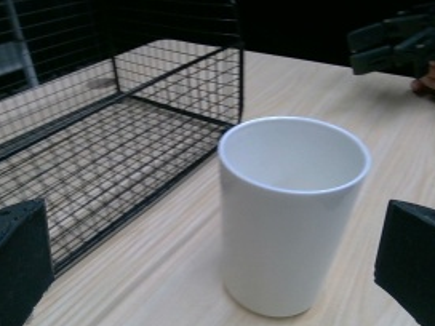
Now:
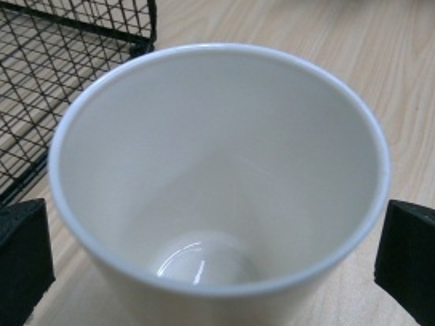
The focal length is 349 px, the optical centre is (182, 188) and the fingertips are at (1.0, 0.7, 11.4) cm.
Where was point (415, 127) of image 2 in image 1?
[430, 197]
